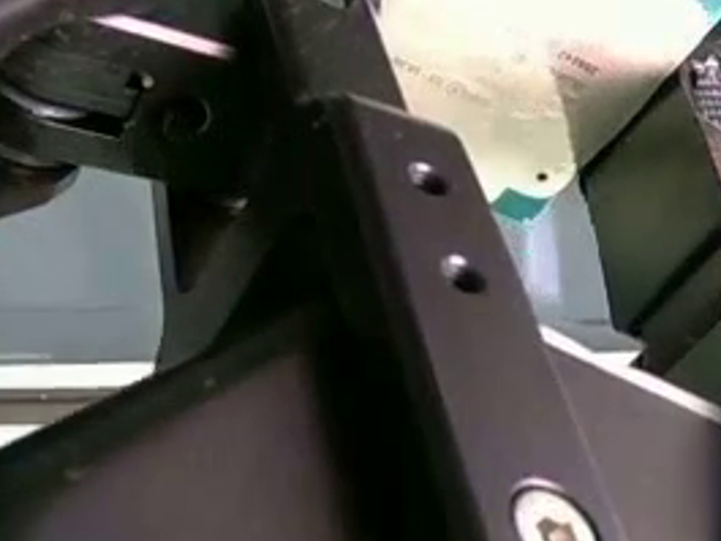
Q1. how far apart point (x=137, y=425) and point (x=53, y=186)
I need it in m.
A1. approximately 0.045 m

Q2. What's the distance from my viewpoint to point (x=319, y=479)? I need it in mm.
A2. approximately 72 mm

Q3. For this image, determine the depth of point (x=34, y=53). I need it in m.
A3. approximately 0.103 m

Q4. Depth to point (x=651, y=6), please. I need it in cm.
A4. approximately 14.1 cm

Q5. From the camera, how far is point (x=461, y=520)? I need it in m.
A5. approximately 0.065 m

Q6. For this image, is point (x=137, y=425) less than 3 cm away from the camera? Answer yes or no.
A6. no

